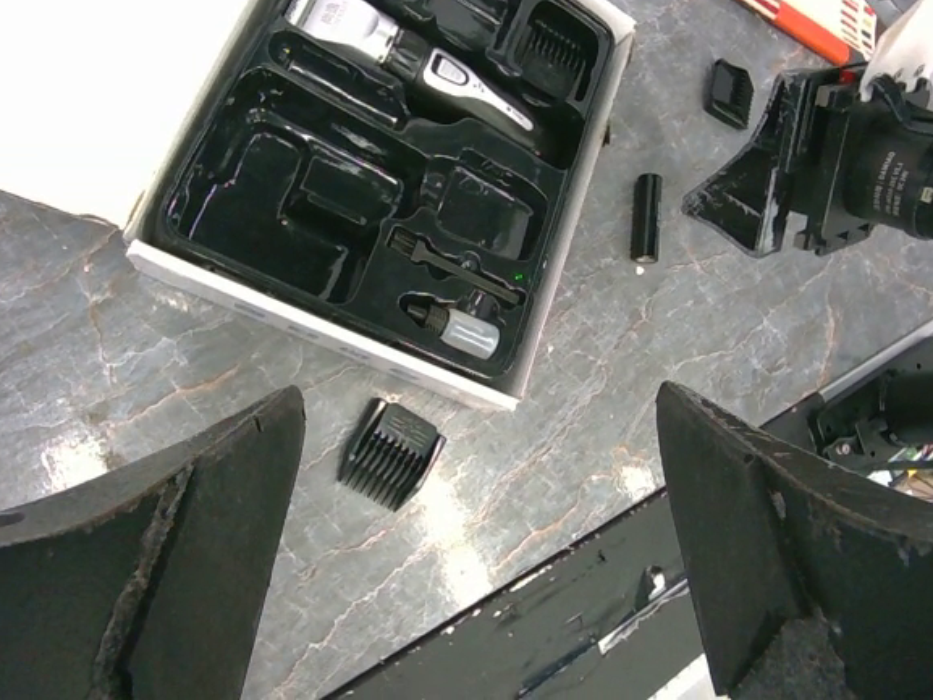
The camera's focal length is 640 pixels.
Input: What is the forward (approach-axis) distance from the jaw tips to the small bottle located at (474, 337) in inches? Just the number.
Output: 5.1
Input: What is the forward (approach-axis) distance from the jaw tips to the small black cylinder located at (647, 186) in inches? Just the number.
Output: 11.4
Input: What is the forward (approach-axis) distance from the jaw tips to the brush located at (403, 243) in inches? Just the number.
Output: 6.5
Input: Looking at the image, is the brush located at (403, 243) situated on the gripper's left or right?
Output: left
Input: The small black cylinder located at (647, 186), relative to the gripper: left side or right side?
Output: right
